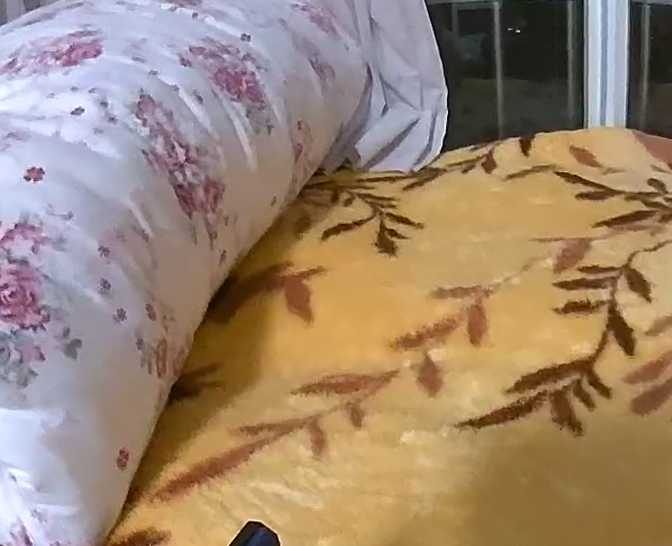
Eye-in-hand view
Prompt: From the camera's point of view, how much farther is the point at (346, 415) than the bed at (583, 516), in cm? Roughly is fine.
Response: About 10cm.

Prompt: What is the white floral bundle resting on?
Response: The white floral bundle is resting on a yellow blanket with a leaf pattern.

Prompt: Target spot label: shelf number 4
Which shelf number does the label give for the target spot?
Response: Shelf number 4

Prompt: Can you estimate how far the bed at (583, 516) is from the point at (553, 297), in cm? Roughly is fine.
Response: About 20cm.

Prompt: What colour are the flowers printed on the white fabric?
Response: The flowers on the white fabric are pink.

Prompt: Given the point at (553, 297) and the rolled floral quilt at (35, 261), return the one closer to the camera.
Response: The rolled floral quilt at (35, 261).

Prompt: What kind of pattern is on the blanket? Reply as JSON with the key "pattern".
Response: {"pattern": "leaves"}

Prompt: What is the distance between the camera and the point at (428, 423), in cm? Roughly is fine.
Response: About 29cm.

